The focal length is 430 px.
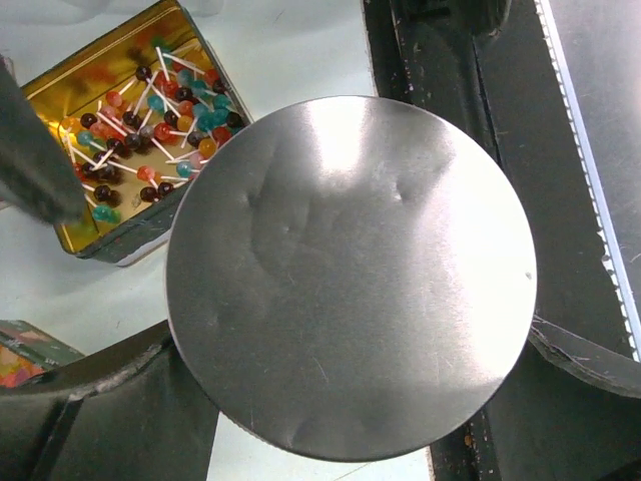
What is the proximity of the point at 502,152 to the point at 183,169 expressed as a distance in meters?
0.27

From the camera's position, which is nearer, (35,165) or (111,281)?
(35,165)

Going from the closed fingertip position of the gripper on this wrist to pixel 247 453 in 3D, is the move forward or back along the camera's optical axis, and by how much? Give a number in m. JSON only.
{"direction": "forward", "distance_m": 0.182}

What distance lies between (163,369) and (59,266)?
15.07 inches

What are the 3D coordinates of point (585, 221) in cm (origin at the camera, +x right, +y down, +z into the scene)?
(19.6, -1.4, 30.0)

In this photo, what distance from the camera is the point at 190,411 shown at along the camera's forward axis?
0.10 meters

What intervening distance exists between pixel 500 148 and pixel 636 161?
0.329ft

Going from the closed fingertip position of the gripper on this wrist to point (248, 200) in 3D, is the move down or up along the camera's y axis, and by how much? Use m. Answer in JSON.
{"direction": "up", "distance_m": 0.027}

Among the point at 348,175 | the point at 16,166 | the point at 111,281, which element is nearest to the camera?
the point at 16,166

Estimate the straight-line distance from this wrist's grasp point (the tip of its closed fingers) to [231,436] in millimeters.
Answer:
243

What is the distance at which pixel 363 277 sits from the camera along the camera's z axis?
0.09 m

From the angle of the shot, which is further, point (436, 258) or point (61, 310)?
point (61, 310)

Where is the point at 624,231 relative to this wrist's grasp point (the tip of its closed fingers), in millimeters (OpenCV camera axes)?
(209, -24, 143)

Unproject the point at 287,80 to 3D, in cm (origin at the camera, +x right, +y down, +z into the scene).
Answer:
(-2.9, -14.6, 39.7)

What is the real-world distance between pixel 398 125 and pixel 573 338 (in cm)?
6.3

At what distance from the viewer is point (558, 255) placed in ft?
0.98

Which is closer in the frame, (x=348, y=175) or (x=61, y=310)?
(x=348, y=175)

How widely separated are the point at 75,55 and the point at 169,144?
106 mm

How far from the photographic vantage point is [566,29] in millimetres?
337

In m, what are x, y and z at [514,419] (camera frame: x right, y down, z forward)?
(0.046, 0.043, 0.098)

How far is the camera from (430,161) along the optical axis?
99mm

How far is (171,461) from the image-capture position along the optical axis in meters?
0.09

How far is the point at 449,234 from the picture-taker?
0.309ft

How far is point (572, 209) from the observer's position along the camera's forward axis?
304 mm

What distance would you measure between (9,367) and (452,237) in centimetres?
42.4

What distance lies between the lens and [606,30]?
1.077 ft

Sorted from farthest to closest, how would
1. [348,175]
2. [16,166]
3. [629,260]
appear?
[629,260]
[348,175]
[16,166]
